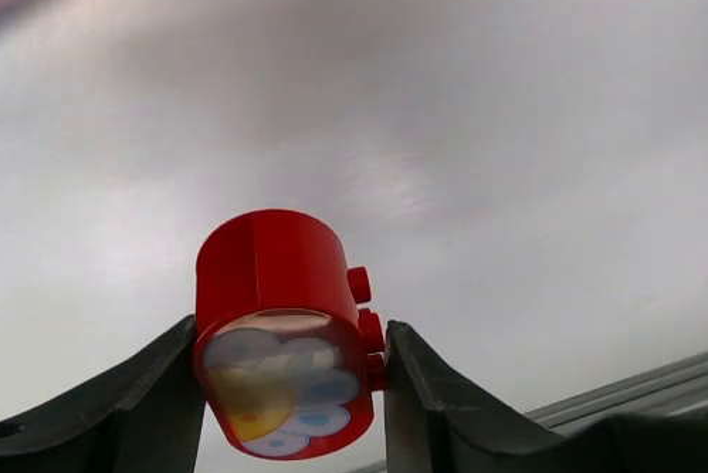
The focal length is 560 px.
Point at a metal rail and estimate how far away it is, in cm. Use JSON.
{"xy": [651, 384], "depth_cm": 35.6}
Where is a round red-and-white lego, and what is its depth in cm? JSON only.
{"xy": [278, 334], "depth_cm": 12.1}
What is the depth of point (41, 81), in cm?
19.8
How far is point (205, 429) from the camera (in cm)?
29.3
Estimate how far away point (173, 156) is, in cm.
22.1
